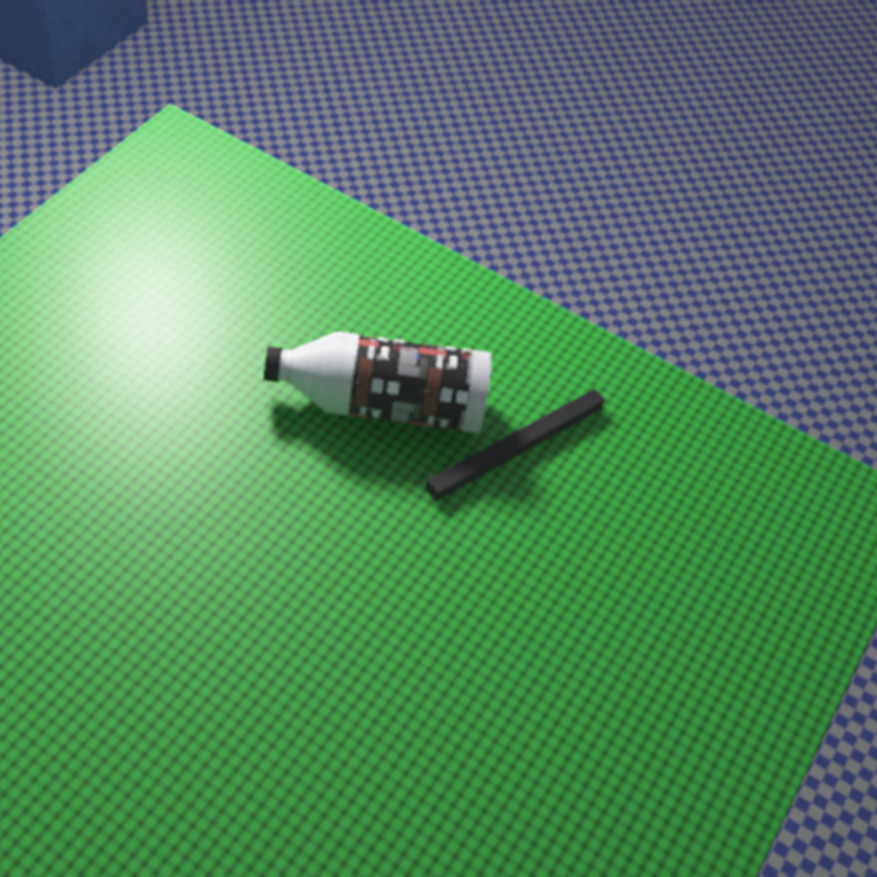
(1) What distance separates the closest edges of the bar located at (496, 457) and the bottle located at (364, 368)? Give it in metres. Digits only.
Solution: 0.014
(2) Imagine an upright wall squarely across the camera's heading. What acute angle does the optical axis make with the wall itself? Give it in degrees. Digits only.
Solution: 38
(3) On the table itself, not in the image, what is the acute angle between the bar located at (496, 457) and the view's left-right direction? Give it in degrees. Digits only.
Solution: 38
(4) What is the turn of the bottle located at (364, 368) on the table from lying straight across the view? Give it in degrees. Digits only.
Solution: 4
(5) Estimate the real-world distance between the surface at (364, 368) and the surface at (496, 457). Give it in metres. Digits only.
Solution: 0.132
